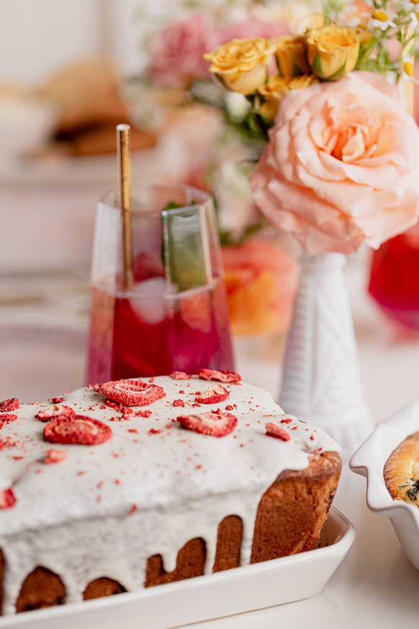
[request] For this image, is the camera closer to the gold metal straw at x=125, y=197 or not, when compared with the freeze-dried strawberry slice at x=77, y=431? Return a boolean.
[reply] false
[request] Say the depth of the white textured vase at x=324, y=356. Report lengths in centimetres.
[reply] 63.3
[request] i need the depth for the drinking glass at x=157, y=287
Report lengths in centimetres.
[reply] 60.5
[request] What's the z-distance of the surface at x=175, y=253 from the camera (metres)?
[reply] 0.599
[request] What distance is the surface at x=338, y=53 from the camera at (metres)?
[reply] 0.553
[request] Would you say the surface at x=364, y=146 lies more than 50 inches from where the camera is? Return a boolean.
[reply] false
